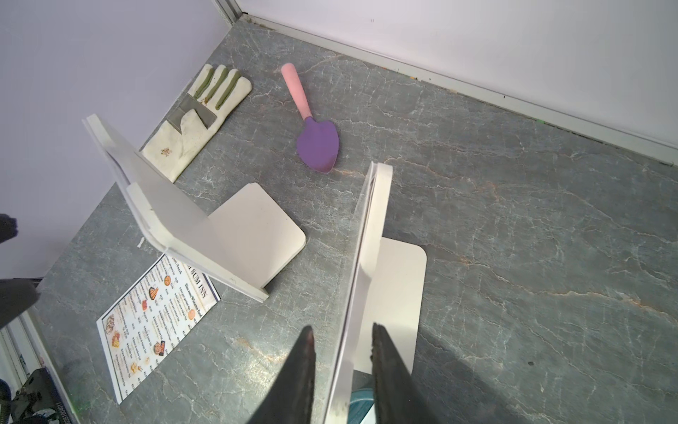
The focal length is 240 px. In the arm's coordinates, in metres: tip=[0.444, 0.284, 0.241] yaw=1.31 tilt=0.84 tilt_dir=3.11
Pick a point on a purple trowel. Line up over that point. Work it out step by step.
Purple trowel: pixel (319, 139)
Going straight down, the gripper lands at: (346, 338)
Error right in the image ≈ -0.092 m
Error up in the image ≈ 0.244 m
Image right, in the arm's axes = (cos(yaw), sin(yaw)) = (cos(1.31), sin(1.31)) = (0.258, 0.966)
Image up, in the arm's axes = (-sin(yaw), cos(yaw)) = (-0.966, 0.258)
Move = error right × image right + error up × image up = -0.092 × (0.258, 0.966) + 0.244 × (-0.966, 0.258) = (-0.259, -0.026) m
Target = tip + move = (0.444, 0.284) + (-0.259, -0.026) = (0.185, 0.258) m
Distance to move = √((-0.259)² + (-0.026)²) = 0.260 m
Lined up before the move (within 0.02 m)? 0.260 ≥ 0.02, so no
